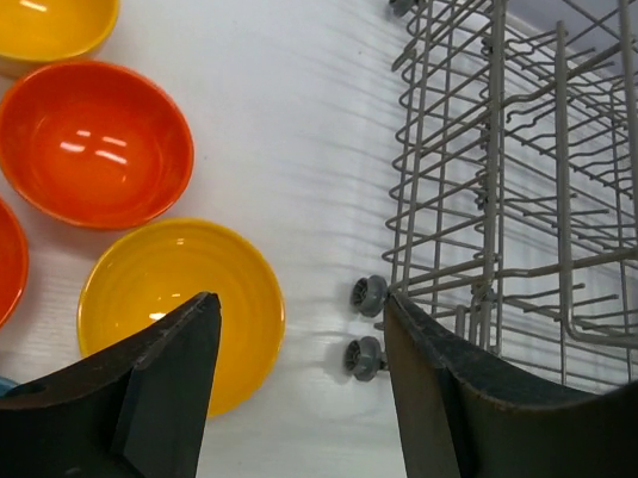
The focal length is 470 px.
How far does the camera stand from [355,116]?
44.9 cm

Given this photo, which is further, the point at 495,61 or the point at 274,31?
the point at 274,31

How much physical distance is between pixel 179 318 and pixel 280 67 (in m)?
0.353

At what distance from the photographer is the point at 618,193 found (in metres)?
0.562

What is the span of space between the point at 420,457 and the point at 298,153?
335 millimetres

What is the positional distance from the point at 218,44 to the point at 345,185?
0.530 ft

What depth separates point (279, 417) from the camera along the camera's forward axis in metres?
0.338

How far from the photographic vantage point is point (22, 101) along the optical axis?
269 mm

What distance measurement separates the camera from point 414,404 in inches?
4.14

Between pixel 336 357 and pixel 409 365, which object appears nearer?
pixel 409 365

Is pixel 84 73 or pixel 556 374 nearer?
pixel 84 73

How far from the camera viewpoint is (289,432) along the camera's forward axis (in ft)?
1.110

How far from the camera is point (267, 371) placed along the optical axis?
11.88 inches

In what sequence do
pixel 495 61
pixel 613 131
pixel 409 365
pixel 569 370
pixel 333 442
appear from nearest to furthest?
pixel 409 365 → pixel 495 61 → pixel 333 442 → pixel 569 370 → pixel 613 131

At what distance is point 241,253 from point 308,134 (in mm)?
153

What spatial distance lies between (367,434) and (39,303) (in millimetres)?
254

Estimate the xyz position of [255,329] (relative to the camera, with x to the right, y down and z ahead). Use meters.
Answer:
(-0.043, 0.061, 0.315)

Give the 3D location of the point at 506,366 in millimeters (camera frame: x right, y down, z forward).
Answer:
(36, 24, 87)

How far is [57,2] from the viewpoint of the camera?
32.0 centimetres

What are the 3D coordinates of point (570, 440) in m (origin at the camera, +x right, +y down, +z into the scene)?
(0.025, 0.020, 0.045)

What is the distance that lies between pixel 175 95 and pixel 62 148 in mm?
109

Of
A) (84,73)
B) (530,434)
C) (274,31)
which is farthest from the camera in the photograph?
(274,31)

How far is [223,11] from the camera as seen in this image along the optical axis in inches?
16.26
